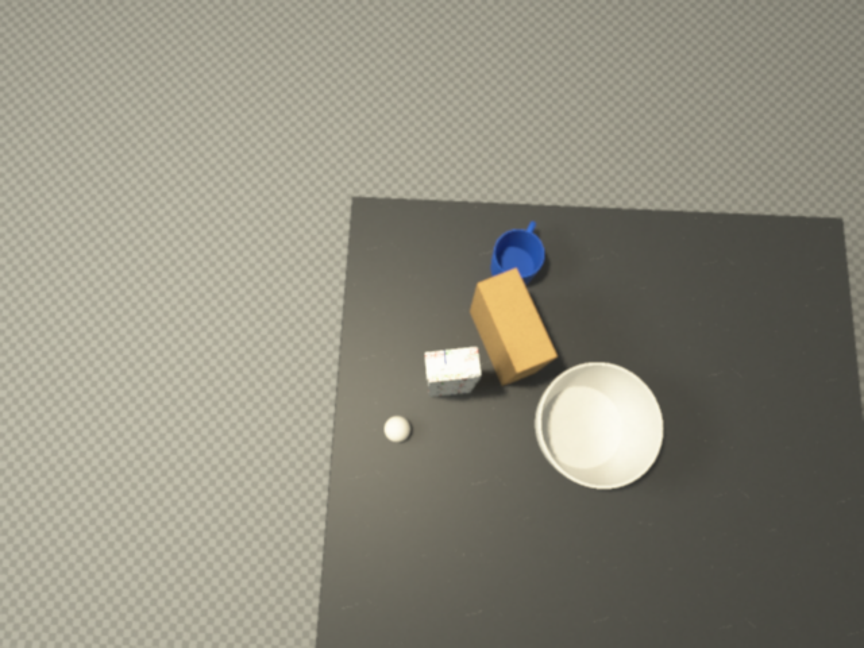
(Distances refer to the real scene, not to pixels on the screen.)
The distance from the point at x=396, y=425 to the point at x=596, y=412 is 0.32 m.
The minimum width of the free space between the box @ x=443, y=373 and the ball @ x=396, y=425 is 0.05 m.
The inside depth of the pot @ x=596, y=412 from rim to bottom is 0.11 m.
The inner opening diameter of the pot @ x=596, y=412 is 0.17 m.
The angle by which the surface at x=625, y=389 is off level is 79°.
